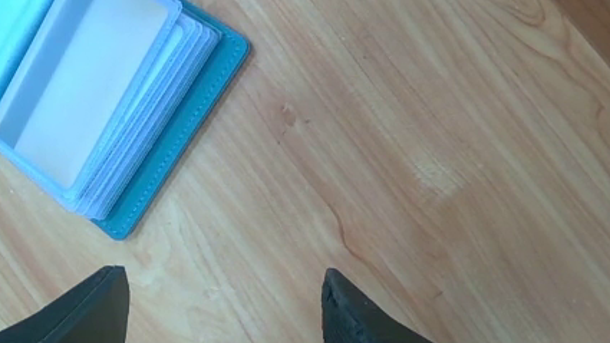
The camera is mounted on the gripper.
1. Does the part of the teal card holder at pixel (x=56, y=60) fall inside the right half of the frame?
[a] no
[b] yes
a
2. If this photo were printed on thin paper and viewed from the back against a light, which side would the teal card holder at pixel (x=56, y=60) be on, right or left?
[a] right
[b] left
a
